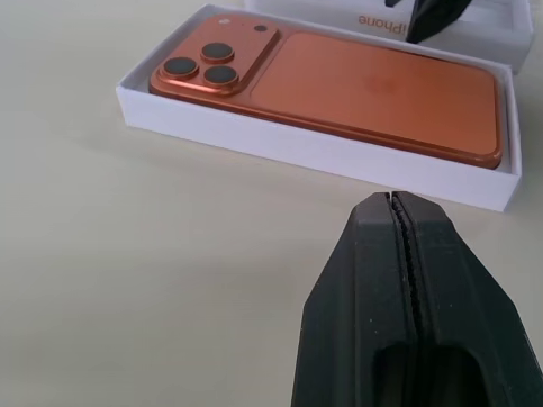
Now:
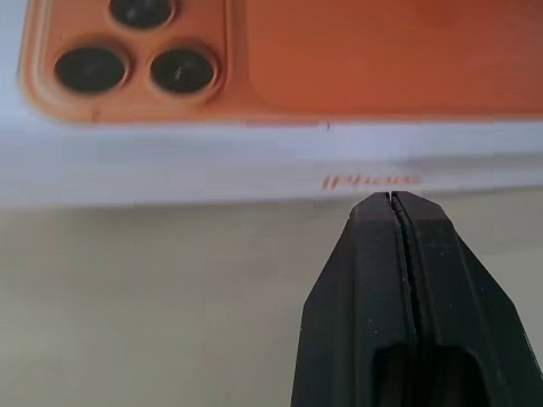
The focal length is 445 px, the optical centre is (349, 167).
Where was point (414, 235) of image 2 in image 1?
on the gripper
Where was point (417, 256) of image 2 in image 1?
on the gripper
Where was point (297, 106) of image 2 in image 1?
moved
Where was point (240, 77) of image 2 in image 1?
moved
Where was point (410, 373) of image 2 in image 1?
on the gripper
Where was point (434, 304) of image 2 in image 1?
on the gripper
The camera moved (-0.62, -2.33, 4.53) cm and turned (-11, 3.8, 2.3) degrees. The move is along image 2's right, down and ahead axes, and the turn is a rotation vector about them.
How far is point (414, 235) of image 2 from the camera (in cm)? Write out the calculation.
In image 1: it moves with the camera, so can't triangulate
Depth ~ 7.3 cm
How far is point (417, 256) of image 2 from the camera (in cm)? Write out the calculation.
In image 1: it moves with the camera, so can't triangulate
Depth ~ 6.9 cm
